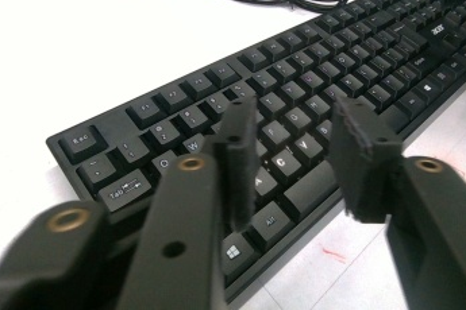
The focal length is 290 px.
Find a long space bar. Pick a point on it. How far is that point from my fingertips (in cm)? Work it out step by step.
Where the fingertips would meet: at (287, 135), depth ≈ 10.8 cm
Long space bar: at (312, 189), depth ≈ 16.2 cm
Forward = object depth - fingertip depth = 16.2 - 10.8 = 5.4 cm
Right of the fingertips ≈ 1.7 cm
Down from the fingertips ≈ 2.7 cm
Total distance = sqrt(forward^2 + right^2 + down^2) = sqrt(5.4^2 + 1.7^2 + 2.7^2) = 6.3 cm
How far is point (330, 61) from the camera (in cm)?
22.5
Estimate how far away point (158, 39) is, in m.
0.241
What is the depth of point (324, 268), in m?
0.156
